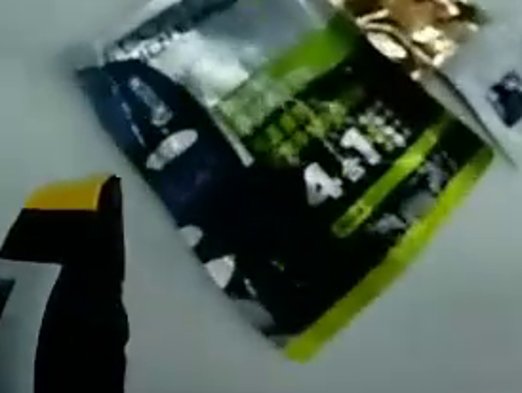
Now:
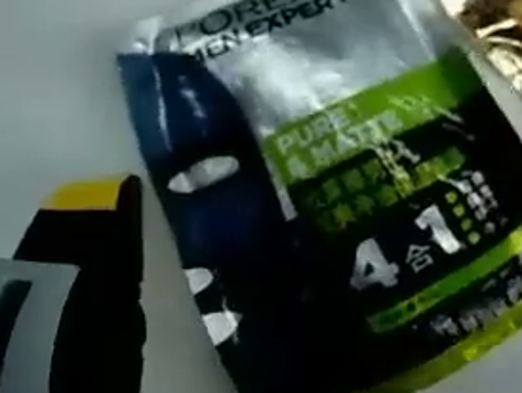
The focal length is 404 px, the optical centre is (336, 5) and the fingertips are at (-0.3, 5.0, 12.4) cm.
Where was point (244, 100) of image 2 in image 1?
[189, 84]
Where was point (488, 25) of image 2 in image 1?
[365, 15]
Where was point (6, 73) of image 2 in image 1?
out of view
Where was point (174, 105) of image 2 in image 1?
[133, 102]
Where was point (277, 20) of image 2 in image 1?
[198, 17]
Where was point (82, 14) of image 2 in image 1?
[37, 25]
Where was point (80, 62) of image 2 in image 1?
[40, 69]
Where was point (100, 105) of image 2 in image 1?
[61, 107]
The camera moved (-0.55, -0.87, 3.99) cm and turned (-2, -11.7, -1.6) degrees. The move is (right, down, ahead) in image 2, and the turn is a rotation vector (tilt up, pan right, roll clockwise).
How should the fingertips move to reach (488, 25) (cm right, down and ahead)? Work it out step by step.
Same point in image 1: (365, 15)
Lens distortion: too large to triangulate
Estimated depth ≈ 14.6 cm
Right of the camera ≈ 5.8 cm
Down from the camera ≈ 0.8 cm
Offset = (right, down, depth) - fingertips = (5.8, 0.8, 14.6) - (-0.3, 5.0, 12.4) = (6.1, -4.2, 2.2) cm
Between the fingers? no
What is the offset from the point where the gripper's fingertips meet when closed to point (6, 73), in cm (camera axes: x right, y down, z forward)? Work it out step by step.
Same point in image 1: out of view, so can't triangulate
Estimated depth ≈ 13.8 cm
Right of the camera ≈ -15.2 cm
Down from the camera ≈ 3.1 cm
Offset = (right, down, depth) - fingertips = (-15.2, 3.1, 13.8) - (-0.3, 5.0, 12.4) = (-14.9, -1.9, 1.4) cm
Between the fingers? no
